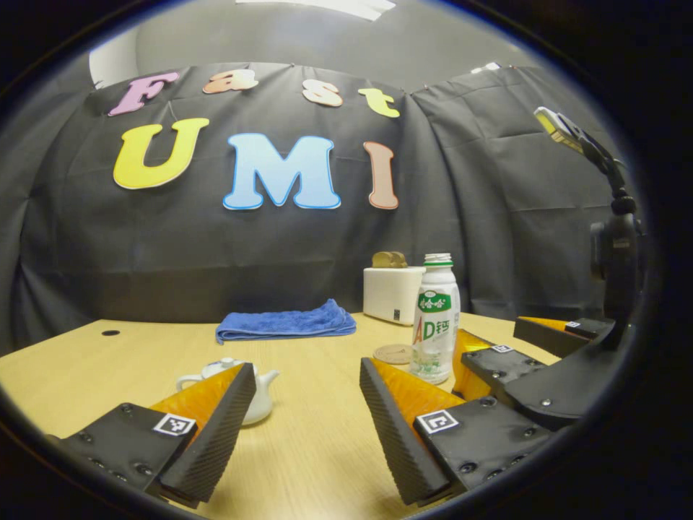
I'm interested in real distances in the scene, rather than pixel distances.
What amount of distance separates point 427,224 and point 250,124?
851mm

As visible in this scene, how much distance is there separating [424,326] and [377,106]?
119.5 cm

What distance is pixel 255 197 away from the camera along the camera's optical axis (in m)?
0.662

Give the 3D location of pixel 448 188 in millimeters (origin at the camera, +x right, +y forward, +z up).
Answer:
(487, 956, 368)

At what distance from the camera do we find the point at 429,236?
940 mm

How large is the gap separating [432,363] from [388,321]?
1.382ft

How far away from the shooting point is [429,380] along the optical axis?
267 mm

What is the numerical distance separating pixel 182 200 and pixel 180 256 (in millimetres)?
210

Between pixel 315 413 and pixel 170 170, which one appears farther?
pixel 170 170

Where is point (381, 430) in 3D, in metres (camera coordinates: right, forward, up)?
(0.022, 0.080, -0.090)

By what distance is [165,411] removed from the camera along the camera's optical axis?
0.055 m

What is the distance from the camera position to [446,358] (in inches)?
10.39

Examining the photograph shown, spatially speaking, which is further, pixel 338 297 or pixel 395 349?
pixel 338 297

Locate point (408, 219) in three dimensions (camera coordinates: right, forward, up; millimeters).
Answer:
(260, 921, 189)

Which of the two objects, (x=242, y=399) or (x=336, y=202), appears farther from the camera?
(x=336, y=202)

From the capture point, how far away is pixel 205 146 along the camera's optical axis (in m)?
0.612

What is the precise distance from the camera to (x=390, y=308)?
0.654 meters

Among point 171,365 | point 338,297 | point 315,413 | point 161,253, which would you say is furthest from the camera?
point 338,297

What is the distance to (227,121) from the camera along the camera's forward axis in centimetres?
64.8

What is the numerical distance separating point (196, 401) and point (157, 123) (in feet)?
3.554

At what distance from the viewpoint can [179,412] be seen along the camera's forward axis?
0.193 ft

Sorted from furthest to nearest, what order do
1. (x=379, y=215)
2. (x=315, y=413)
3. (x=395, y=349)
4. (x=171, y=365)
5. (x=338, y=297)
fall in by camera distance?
(x=379, y=215), (x=338, y=297), (x=395, y=349), (x=171, y=365), (x=315, y=413)

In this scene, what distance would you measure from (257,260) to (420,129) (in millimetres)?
1080
